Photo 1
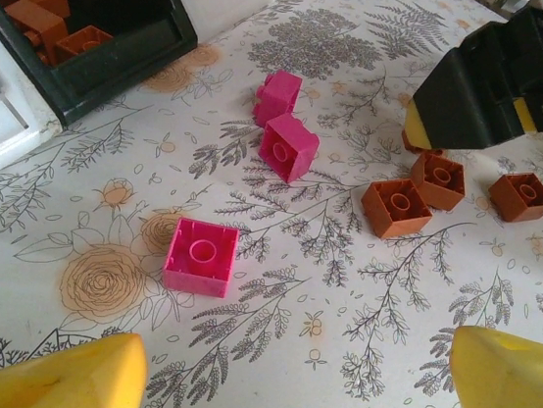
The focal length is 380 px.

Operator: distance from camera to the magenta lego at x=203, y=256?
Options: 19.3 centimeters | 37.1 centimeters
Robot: 19.3 centimeters
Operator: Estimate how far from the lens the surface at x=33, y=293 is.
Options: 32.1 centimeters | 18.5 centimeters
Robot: 18.5 centimeters
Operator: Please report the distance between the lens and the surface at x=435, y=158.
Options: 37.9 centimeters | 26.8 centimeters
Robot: 26.8 centimeters
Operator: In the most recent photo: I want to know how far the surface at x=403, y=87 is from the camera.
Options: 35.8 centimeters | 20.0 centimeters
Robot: 35.8 centimeters
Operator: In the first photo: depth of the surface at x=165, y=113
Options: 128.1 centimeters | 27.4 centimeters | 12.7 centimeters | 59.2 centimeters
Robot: 27.4 centimeters
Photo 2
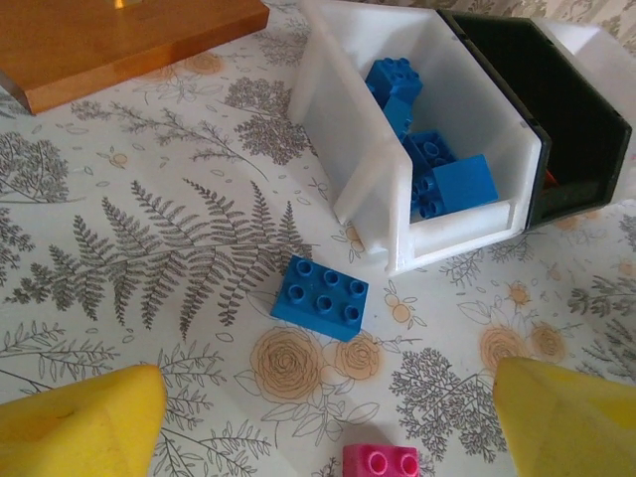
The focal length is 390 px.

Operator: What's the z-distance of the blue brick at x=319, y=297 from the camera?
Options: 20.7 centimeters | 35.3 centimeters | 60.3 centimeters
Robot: 20.7 centimeters
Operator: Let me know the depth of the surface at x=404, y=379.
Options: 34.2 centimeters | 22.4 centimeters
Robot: 22.4 centimeters
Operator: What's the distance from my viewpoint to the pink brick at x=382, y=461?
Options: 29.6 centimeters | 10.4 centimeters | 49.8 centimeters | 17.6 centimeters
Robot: 17.6 centimeters
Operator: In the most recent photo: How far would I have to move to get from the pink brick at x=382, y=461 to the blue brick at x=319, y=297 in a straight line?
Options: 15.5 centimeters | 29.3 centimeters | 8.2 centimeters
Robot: 8.2 centimeters
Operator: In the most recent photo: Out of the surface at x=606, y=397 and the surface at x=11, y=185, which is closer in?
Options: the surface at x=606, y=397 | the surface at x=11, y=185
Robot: the surface at x=606, y=397
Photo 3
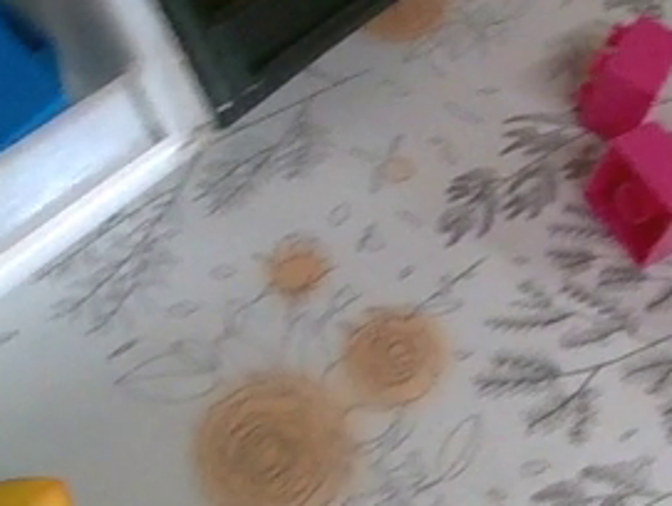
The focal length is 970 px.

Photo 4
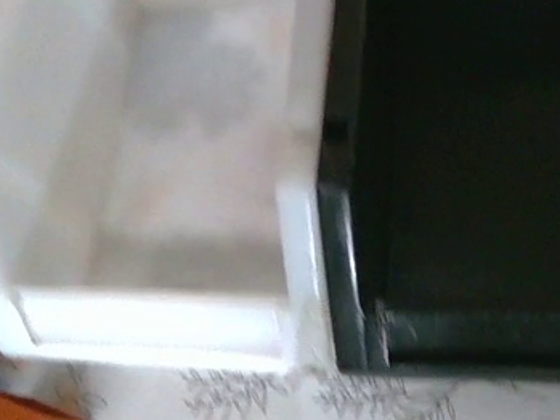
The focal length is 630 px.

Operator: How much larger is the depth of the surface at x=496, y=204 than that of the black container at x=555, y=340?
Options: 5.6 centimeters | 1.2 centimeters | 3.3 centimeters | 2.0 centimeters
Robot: 5.6 centimeters
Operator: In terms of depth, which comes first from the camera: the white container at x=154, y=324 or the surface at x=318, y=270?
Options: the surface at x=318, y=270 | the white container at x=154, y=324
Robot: the surface at x=318, y=270
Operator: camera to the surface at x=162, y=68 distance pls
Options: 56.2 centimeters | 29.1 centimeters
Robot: 29.1 centimeters
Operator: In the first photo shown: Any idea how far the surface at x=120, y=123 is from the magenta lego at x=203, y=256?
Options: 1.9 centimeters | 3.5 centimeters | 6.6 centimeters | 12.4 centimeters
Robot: 12.4 centimeters
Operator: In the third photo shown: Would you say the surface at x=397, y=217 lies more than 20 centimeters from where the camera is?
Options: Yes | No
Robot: Yes
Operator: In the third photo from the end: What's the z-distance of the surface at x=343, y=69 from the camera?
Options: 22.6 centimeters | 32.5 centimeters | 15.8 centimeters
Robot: 22.6 centimeters
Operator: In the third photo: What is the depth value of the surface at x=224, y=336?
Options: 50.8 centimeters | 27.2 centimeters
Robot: 27.2 centimeters
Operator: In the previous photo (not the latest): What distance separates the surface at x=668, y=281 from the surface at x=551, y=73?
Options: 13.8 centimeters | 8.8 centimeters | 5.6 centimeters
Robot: 8.8 centimeters
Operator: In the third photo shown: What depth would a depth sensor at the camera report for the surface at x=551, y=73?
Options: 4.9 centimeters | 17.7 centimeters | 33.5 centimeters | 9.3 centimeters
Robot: 33.5 centimeters
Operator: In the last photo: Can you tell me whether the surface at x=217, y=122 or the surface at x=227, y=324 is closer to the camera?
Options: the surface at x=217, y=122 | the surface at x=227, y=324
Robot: the surface at x=227, y=324
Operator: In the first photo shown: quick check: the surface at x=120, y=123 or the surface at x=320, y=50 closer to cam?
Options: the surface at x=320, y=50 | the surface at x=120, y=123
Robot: the surface at x=120, y=123
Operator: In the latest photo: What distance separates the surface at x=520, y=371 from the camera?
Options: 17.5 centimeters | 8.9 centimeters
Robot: 17.5 centimeters
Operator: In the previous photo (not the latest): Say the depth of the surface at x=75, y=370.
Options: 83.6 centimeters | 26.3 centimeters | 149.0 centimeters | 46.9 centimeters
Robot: 26.3 centimeters
